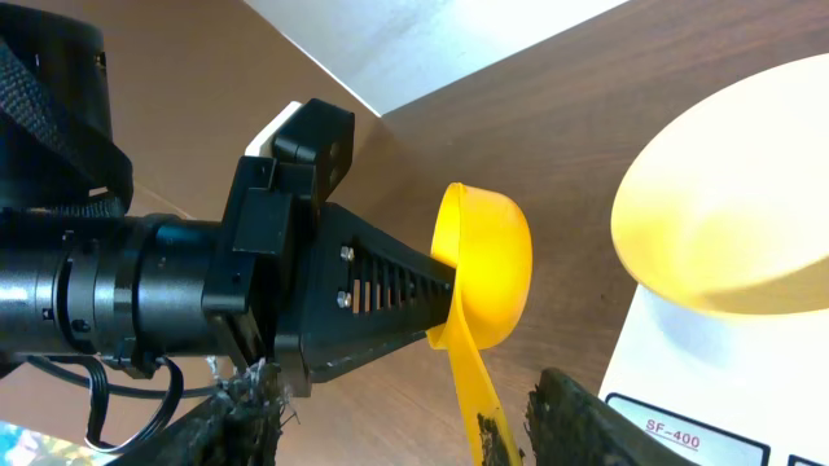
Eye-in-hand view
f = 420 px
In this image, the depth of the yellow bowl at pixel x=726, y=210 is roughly 20.8 cm.
